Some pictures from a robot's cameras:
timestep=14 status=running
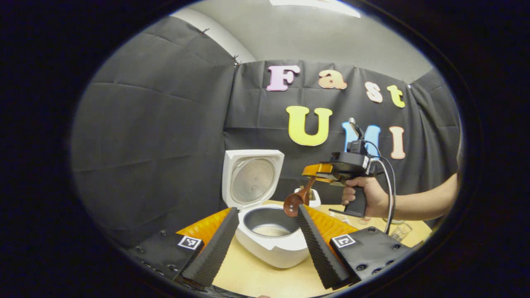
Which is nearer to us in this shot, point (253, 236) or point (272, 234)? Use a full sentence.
Between point (272, 234) and point (253, 236), the nearer to the camera turns out to be point (253, 236).
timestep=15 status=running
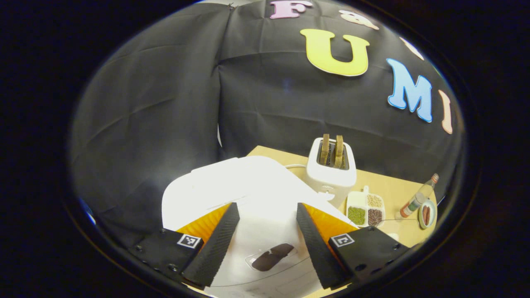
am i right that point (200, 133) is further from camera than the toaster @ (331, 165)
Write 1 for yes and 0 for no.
1
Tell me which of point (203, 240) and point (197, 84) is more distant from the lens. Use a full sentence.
Checking point (203, 240) against point (197, 84), the farther from the camera turns out to be point (197, 84).
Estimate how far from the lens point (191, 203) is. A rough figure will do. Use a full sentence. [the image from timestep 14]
As far as I can tell, point (191, 203) is 0.74 metres from the camera.
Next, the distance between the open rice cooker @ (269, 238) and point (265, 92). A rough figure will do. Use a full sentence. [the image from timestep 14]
Between the open rice cooker @ (269, 238) and point (265, 92), the distance is 1.14 metres.
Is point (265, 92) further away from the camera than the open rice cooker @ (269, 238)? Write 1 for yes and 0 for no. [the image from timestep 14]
1
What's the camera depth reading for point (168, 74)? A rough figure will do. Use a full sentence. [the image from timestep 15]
Measured from the camera, point (168, 74) is 0.42 metres away.
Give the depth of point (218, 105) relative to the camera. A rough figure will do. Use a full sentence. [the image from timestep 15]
From where the picture was taken, point (218, 105) is about 0.79 metres away.
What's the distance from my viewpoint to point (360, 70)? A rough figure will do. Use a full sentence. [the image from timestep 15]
The scene depth at point (360, 70) is 0.37 metres.
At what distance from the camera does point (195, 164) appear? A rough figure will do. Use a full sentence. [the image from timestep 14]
Point (195, 164) is at a depth of 0.80 metres.
